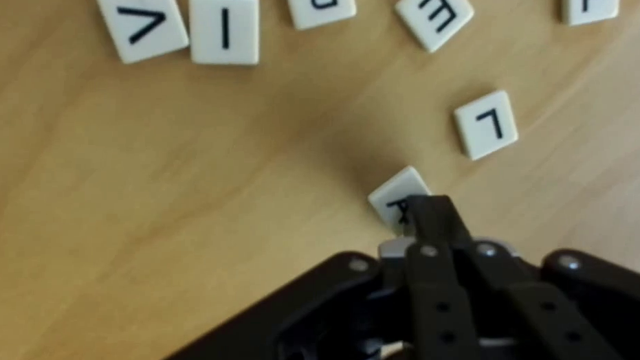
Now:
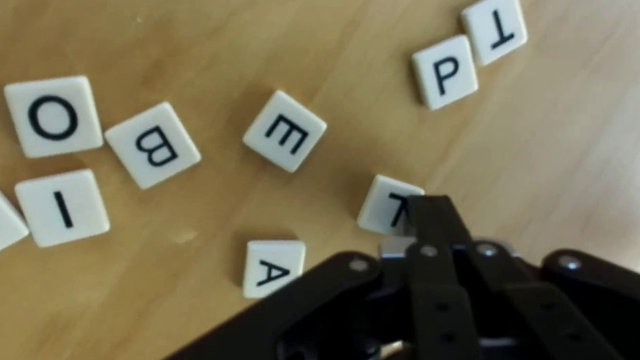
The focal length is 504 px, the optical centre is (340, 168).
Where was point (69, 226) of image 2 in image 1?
[225, 47]
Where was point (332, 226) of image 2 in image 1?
[451, 124]
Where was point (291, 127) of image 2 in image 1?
[443, 4]
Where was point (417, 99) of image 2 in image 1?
[557, 13]
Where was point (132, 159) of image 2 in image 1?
out of view
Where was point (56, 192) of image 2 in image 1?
[224, 8]
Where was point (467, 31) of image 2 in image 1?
out of view
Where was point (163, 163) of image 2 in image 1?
[323, 8]
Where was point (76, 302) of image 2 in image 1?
[206, 133]
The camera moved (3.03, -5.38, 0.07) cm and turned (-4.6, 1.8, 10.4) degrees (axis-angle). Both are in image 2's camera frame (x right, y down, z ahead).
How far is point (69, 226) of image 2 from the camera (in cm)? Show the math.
Match in image 1: (225, 47)
Lens distortion: small
Corrected for the turn = (225, 47) rotated by (4.6, -1.8, -10.4) degrees = (181, 27)
Disparity in y = 27 − 226 = -199 px
Pixels from centre = 27 − 168 = -141 px
Depth = (focal length × move down − pixels from centre × move ahead) / disparity = (504 × (-5.38) − (-141) × 0.07) / (-199) = (-2711.52 − (-9.87)) / (-199) = -2701.65 / (-199) = 13.6 cm
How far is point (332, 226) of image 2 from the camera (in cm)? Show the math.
Match in image 1: (451, 124)
Lens distortion: small
Corrected for the turn = (451, 124) rotated by (4.6, -1.8, -10.4) degrees = (422, 65)
Disparity in y = 65 − 226 = -161 px
Pixels from centre = 65 − 168 = -103 px
Depth = (focal length × move down − pixels from centre × move ahead) / disparity = (504 × (-5.38) − (-103) × 0.07) / (-161) = (-2711.52 − (-7.21)) / (-161) = -2704.31 / (-161) = 16.8 cm
